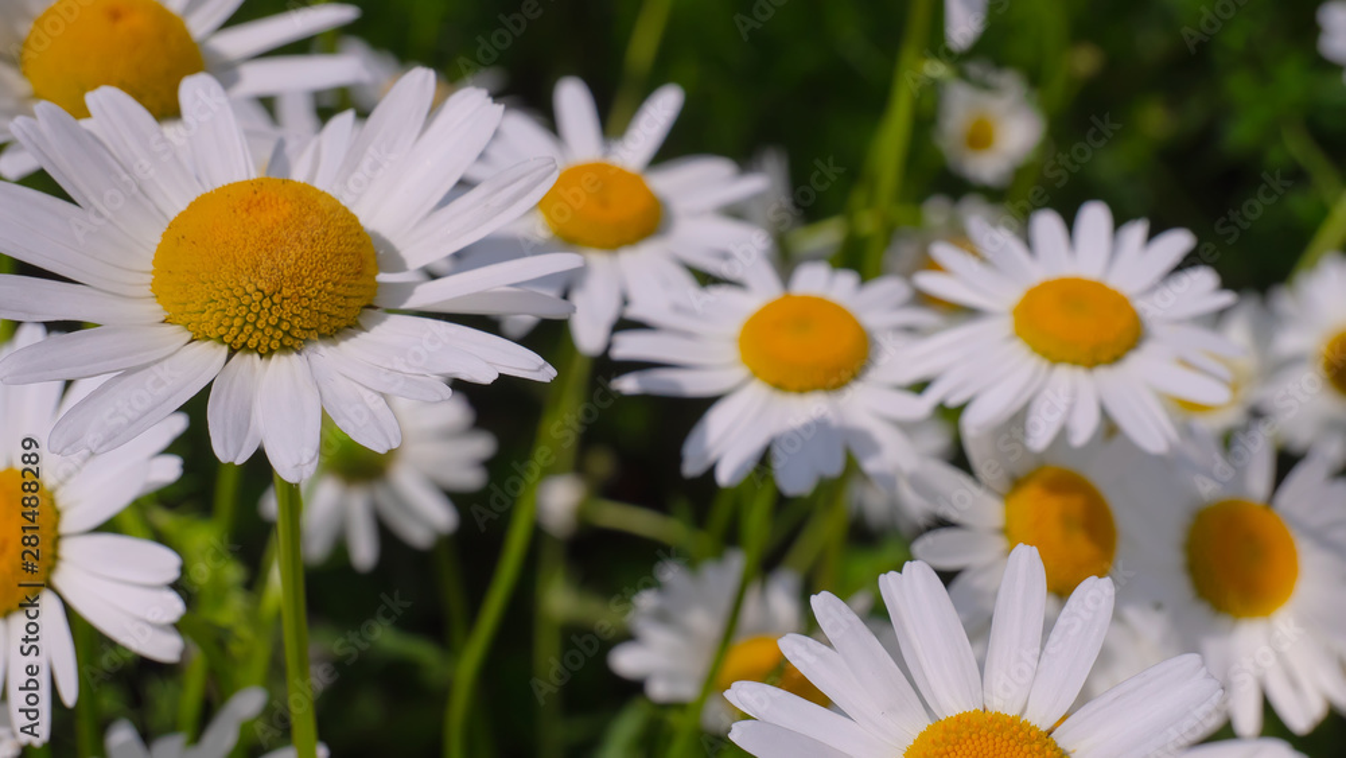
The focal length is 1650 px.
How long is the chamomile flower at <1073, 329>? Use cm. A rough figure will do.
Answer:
4
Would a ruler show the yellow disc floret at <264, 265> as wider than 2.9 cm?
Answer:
Nope.
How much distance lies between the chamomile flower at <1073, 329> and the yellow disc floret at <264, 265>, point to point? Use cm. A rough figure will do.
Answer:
10
